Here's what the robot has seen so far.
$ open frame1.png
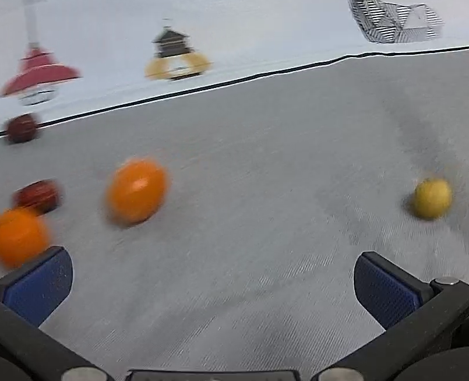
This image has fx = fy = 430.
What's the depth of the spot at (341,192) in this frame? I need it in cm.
I'd estimate 27.4 centimeters.

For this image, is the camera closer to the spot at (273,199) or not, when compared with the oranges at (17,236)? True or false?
false

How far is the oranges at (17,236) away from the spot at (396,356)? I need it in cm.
About 21.8 centimeters apart.

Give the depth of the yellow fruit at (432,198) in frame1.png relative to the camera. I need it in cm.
Looks like 25.0 centimeters.

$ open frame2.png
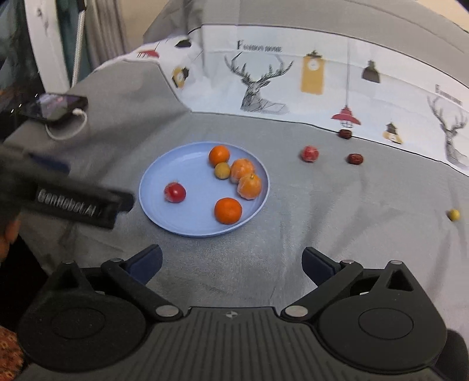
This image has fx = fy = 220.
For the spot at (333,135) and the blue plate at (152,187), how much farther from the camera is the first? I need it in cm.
Approximately 11.1 centimeters.

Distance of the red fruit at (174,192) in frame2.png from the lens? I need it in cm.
Around 31.0 centimeters.

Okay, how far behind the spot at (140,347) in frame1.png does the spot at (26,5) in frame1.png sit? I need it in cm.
My estimate is 17.8 centimeters.

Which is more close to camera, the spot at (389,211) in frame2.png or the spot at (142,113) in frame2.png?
Pretty sure it's the spot at (389,211) in frame2.png.

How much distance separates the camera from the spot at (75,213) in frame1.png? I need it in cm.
Close to 26.5 centimeters.

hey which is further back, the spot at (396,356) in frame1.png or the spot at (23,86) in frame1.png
The spot at (23,86) in frame1.png.

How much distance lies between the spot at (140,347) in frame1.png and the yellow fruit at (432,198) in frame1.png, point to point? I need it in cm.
Straight line: 18.8 centimeters.

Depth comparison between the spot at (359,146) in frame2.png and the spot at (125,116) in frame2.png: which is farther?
It would be the spot at (359,146) in frame2.png.

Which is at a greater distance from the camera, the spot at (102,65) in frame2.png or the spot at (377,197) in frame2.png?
The spot at (102,65) in frame2.png is farther.

